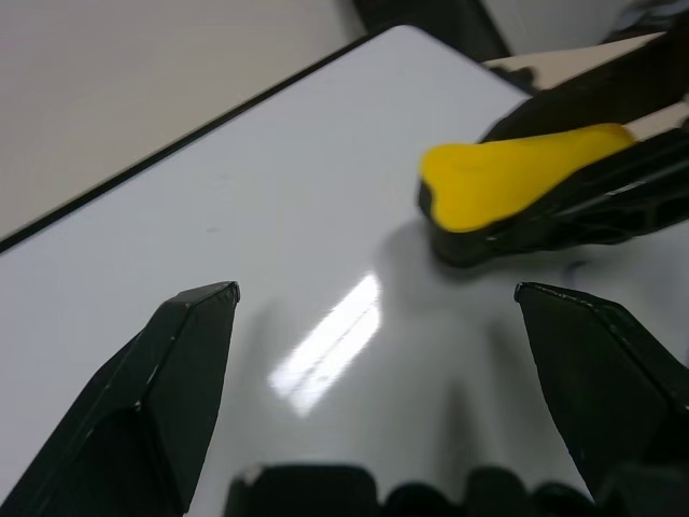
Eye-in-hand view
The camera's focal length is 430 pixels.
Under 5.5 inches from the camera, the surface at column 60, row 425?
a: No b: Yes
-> b
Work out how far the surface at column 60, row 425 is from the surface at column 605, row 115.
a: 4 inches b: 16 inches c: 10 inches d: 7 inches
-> d
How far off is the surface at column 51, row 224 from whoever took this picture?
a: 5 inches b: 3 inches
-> a
